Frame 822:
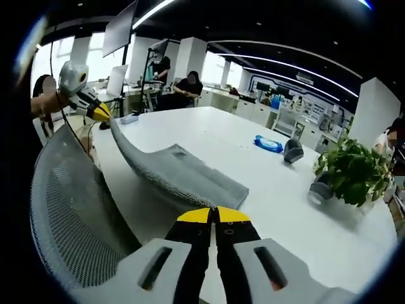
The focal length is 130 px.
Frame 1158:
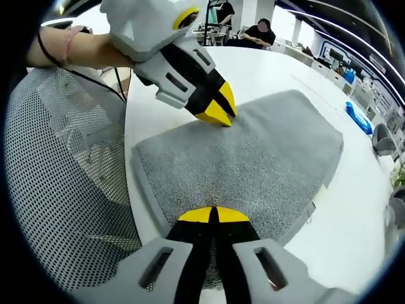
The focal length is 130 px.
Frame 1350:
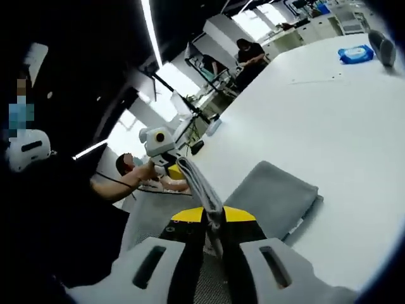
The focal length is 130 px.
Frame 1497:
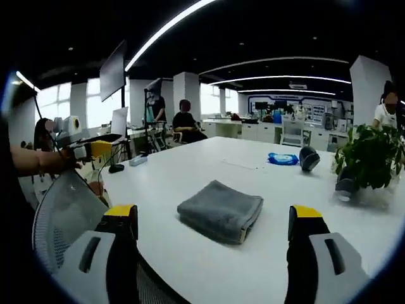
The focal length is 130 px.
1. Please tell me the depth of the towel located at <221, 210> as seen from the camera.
11.7 inches
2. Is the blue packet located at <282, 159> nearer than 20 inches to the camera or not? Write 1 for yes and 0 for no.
0
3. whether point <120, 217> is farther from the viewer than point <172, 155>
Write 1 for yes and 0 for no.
0
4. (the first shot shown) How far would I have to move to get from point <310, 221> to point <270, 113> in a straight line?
103.9 inches
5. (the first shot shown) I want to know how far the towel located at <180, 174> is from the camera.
15.7 inches
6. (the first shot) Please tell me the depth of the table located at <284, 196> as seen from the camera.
15.3 inches
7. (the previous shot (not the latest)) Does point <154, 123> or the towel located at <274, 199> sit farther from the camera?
point <154, 123>
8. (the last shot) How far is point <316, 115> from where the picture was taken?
183.2 inches
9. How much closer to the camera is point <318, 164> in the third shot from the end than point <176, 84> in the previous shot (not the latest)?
161.4 inches
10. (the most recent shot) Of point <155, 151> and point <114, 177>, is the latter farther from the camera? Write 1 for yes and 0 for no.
0
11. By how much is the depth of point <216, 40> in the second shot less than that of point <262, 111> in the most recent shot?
156.5 inches
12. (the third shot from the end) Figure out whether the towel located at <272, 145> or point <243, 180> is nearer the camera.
point <243, 180>
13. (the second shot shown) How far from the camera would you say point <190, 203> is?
4.7 inches
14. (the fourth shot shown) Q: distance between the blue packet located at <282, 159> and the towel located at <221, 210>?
21.0 inches
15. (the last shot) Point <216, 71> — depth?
189.1 inches
